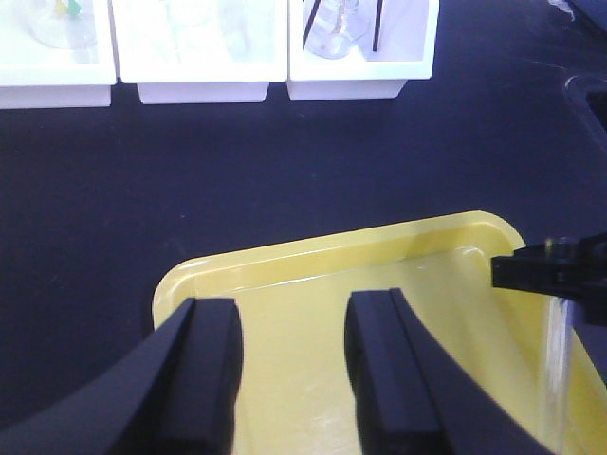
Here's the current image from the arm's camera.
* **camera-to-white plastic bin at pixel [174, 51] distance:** 528 millimetres
